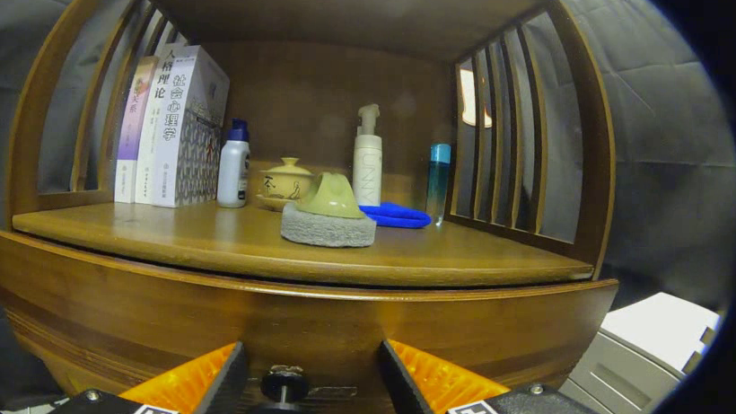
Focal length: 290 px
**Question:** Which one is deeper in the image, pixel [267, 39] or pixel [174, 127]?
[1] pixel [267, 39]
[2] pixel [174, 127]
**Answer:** [1] pixel [267, 39]

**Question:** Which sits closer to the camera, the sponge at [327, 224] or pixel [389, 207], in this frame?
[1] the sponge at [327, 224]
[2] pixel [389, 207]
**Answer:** [1] the sponge at [327, 224]

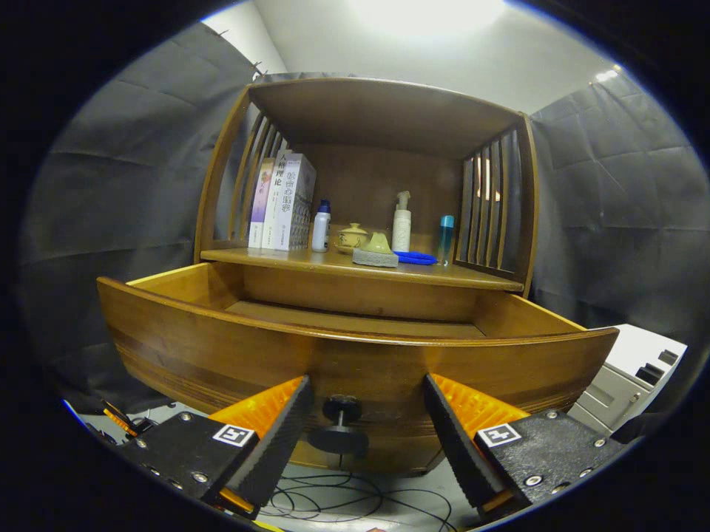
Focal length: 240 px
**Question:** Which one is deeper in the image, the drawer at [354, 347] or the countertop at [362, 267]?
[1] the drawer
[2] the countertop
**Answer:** [2] the countertop

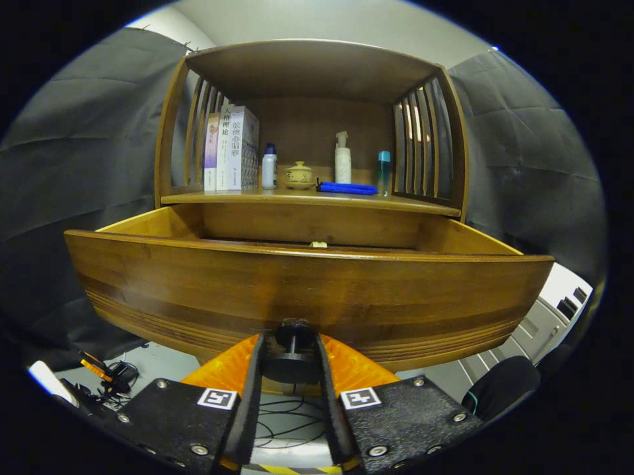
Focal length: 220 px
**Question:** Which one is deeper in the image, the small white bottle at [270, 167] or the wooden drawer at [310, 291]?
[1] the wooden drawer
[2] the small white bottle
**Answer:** [2] the small white bottle

